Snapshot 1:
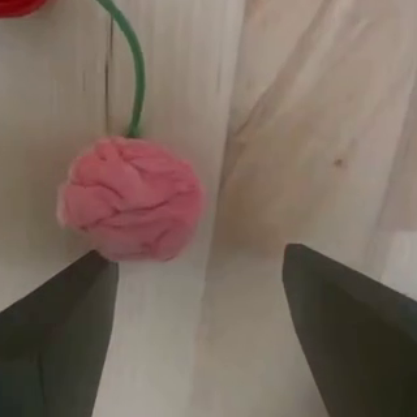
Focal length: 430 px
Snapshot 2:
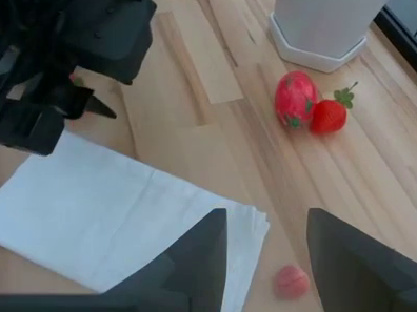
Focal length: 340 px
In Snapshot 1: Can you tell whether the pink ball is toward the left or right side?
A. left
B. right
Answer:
A.
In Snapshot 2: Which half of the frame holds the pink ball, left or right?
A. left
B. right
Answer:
B.
